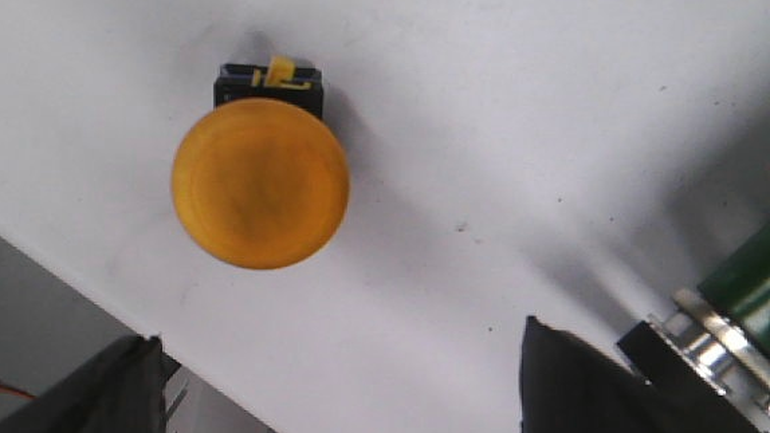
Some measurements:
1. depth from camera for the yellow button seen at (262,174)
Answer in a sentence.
From the lens, the yellow button seen at (262,174) is about 5.5 in away.
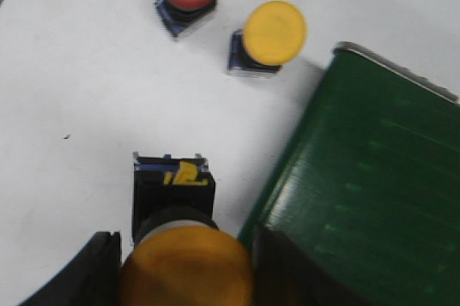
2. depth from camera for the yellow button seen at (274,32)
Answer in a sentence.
From the lens, the yellow button seen at (274,32) is about 10.1 in away.
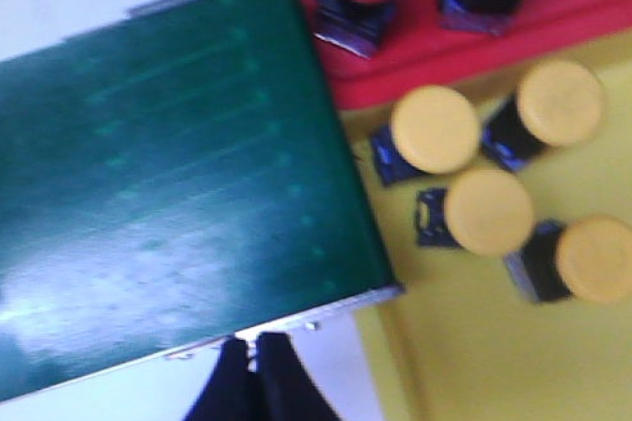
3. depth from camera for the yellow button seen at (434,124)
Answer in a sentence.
From the lens, the yellow button seen at (434,124) is about 11.0 in away.
